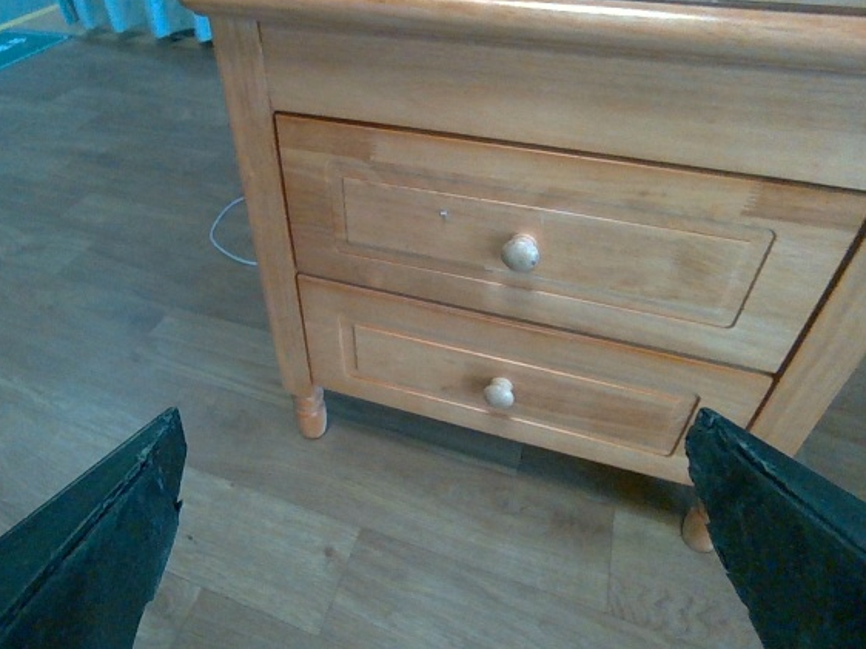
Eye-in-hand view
Seen from the wrist camera, the pale round knob at 521,255 is offset from the fingertips by 9.2 centimetres to the right.
Measured sideways from the fingers, the position of the wooden nightstand at 552,148 is 10.3 centimetres to the right.
The approach-axis offset between the TCP and the drawer at 703,264 is 27.5 centimetres.
In the left-right direction, the drawer at 703,264 is displaced from the claw by 20.5 centimetres to the right.
For the fingertips to be even with the wooden nightstand at 552,148, the arm must advance 30.0 centimetres.
The gripper's remaining advance to be level with the pale round knob at 521,255 is 29.8 centimetres.
